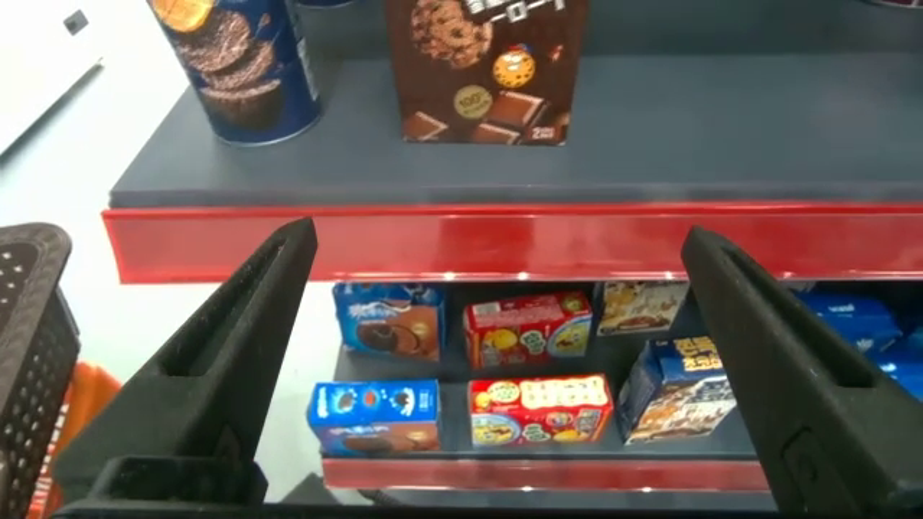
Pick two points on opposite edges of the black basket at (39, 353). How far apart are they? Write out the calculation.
Actual span ≈ 14.8 cm
Opposite edges: (39, 224), (39, 473)
Span in pixels = 473 - 224 = 249 px
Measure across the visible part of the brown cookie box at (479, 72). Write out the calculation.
Actual span ≈ 8.3 cm
Opposite edges: (394, 72), (576, 72)
Span in pixels = 576 - 394 = 182 px
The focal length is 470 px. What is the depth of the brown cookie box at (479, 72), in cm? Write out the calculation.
Distance from the camera = focal length × actual span / span in pixels = 470 × 8.3 / 182 = 21.4 cm
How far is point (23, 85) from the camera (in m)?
1.598
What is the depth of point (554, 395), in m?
0.469
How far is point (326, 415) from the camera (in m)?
0.462
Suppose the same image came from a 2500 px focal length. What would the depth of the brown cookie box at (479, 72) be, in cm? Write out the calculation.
Distance from the camera = focal length × actual span / span in pixels = 2500 × 8.3 / 182 = 114.0 cm
